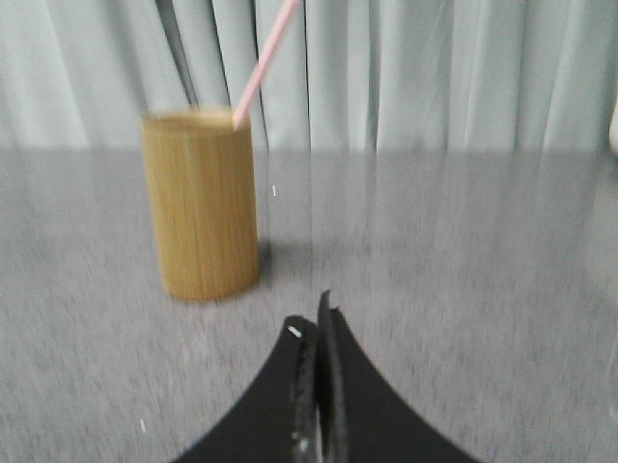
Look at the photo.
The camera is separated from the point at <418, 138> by 756 millimetres.
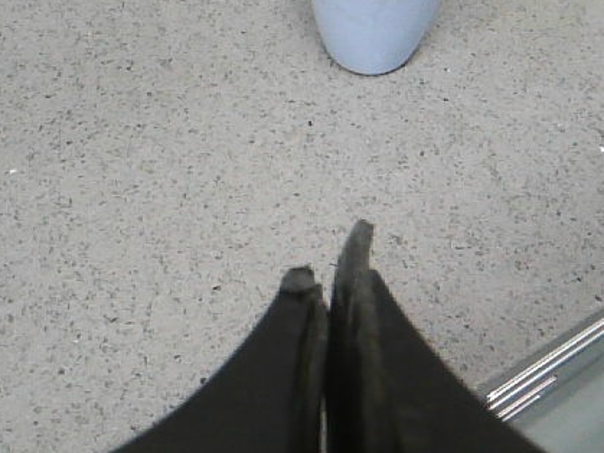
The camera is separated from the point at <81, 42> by 406 millimetres.
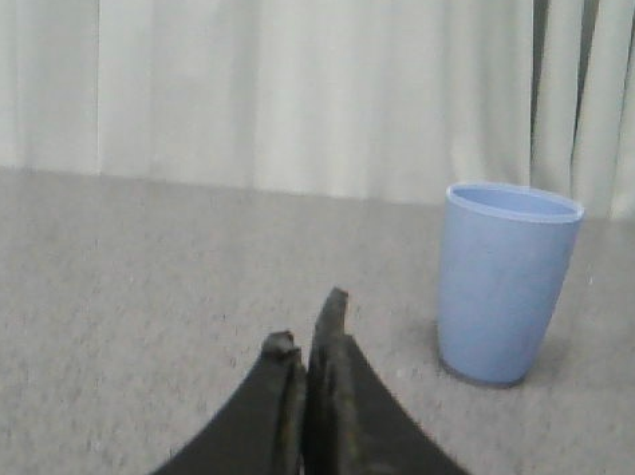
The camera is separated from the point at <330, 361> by 107 millimetres.
